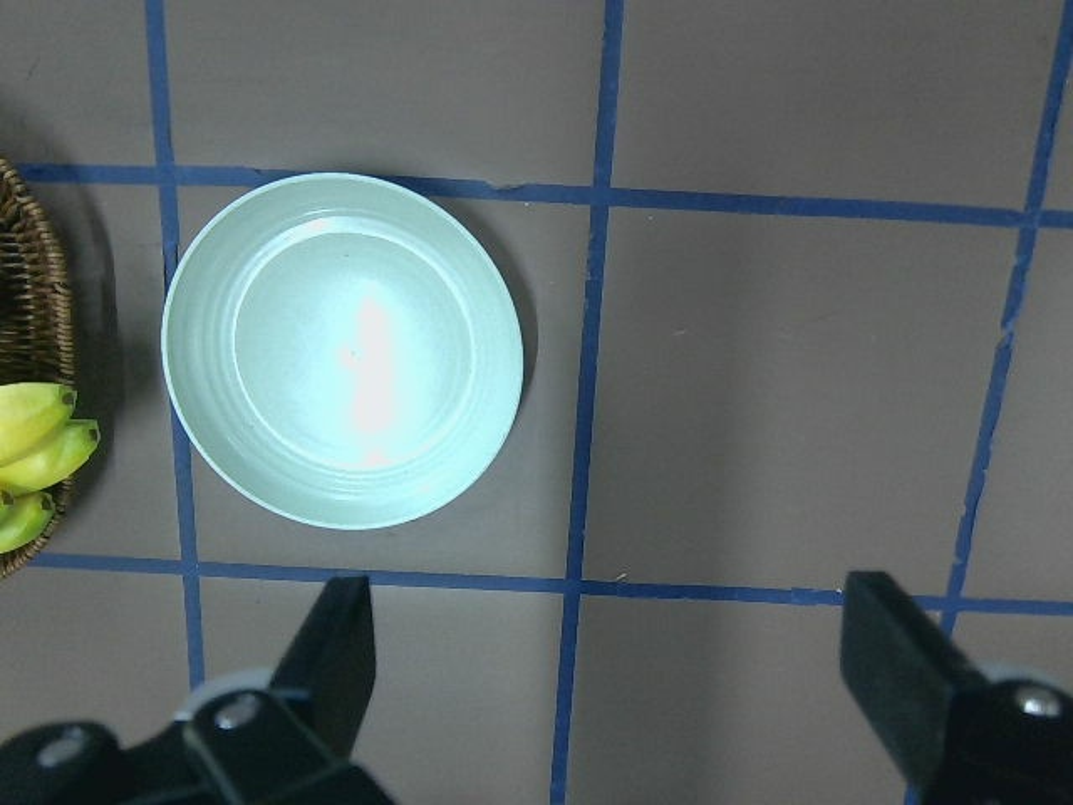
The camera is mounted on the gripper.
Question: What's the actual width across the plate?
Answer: The width of the plate is 20 centimetres.

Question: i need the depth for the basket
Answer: The basket sits 43 centimetres from the camera.

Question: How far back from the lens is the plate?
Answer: The distance between the camera and the plate comes out to 44 centimetres.

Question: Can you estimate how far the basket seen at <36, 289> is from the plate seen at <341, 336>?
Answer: Taking depth into account, the plate seen at <341, 336> and the basket seen at <36, 289> are 17 centimetres apart.

